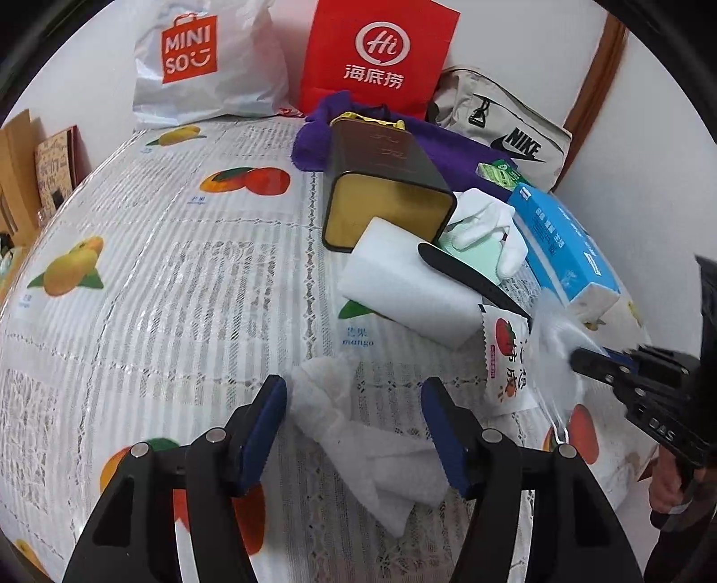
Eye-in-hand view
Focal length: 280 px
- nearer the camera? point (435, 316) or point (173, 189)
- Point (435, 316).
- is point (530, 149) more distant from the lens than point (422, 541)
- Yes.
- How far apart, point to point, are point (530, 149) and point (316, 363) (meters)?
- Around 0.574 metres.
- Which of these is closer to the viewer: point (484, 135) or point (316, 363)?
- Point (316, 363).
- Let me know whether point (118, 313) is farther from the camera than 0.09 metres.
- Yes.
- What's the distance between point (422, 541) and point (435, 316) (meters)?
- Around 0.118 metres.
